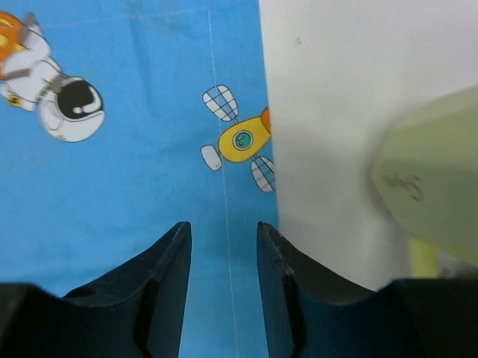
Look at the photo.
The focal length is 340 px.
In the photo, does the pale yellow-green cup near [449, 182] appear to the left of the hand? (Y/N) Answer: N.
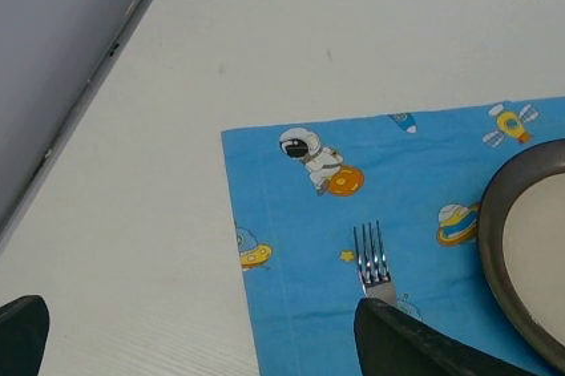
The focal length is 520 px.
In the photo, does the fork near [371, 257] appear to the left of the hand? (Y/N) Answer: N.
